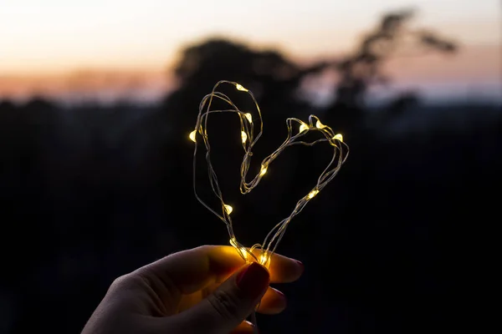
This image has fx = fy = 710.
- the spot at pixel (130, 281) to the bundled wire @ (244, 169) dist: 3.4 inches
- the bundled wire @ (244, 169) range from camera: 14.8 inches
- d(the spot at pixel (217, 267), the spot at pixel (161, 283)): 1.3 inches
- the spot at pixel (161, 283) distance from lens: 13.5 inches
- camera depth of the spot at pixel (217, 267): 14.3 inches
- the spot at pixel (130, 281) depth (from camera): 13.1 inches
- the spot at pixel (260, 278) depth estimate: 13.2 inches
